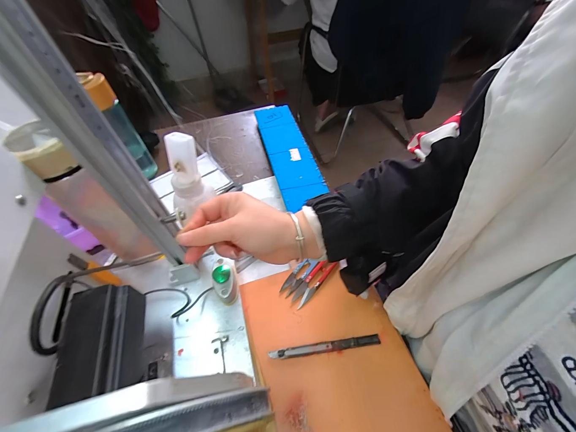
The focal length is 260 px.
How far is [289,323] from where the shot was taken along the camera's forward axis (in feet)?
1.119

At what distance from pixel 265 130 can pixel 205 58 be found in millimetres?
1433

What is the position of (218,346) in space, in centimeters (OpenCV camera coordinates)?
(-8.3, 15.4, 30.6)

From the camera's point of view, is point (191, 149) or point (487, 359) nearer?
point (487, 359)

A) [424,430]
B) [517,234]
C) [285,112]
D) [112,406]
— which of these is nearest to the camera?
[112,406]

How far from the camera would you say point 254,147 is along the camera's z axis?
0.564 metres

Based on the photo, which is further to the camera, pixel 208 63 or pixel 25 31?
pixel 208 63

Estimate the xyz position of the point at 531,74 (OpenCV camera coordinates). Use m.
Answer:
(0.127, -0.073, 0.134)

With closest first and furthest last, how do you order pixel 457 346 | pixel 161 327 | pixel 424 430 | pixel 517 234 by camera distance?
pixel 517 234
pixel 457 346
pixel 424 430
pixel 161 327

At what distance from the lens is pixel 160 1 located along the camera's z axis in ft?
4.374

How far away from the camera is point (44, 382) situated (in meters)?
0.224

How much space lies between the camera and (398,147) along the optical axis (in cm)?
156.4

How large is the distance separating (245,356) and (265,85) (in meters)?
1.832

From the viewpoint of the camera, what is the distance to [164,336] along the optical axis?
12.71 inches

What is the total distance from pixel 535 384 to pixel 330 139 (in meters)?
1.445

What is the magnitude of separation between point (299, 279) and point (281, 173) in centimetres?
20.3

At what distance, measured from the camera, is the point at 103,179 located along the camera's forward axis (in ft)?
0.685

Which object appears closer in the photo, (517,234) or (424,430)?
(517,234)

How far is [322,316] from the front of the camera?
0.344 meters

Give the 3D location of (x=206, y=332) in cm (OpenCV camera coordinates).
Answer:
(-10.2, 14.6, 32.3)

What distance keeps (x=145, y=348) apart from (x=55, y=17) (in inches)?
14.99

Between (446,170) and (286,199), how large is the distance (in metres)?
0.241

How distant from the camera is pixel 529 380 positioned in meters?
0.164
